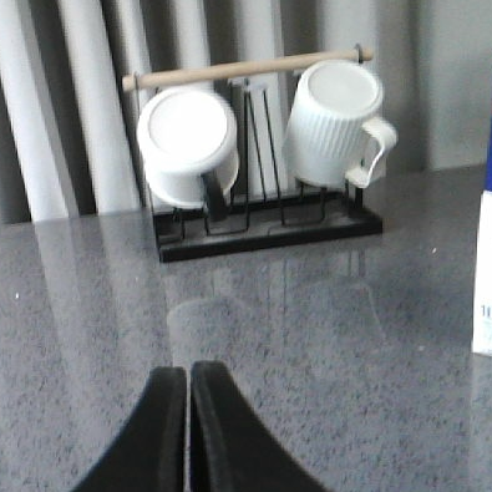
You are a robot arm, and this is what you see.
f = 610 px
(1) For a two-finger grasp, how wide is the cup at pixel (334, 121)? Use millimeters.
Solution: 101
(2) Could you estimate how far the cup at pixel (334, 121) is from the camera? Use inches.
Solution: 21.3
